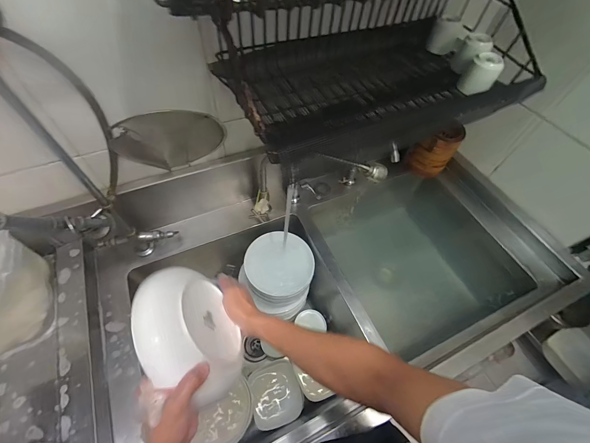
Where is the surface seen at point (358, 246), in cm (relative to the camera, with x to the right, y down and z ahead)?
(21.2, 8.6, 91.7)

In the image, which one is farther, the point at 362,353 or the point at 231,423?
the point at 231,423

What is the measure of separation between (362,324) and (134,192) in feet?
2.16

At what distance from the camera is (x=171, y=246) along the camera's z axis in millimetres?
772

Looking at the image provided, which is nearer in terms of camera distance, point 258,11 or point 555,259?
point 258,11

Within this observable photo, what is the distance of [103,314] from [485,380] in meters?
1.44

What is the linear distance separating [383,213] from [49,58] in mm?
981

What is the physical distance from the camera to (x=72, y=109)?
49.8 cm

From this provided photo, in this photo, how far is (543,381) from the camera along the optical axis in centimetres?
111.2

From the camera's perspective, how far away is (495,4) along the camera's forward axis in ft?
1.86

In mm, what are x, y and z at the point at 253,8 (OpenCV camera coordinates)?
(-33, -169, 216)

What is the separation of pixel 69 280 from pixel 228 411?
511 millimetres

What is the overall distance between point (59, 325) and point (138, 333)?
40.8cm

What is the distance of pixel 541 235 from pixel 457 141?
0.36m

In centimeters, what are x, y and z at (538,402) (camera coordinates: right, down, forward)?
(21.0, 15.7, 23.5)

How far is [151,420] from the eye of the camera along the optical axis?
32.4 cm

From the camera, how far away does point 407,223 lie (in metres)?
1.01

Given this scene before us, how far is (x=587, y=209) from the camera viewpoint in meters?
0.62

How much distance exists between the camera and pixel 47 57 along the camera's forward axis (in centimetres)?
41.7

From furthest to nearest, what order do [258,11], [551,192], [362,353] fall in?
[551,192]
[362,353]
[258,11]

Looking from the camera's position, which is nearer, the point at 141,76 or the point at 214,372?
the point at 214,372

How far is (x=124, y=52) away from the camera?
463mm

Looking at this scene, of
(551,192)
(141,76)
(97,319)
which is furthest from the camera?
(551,192)
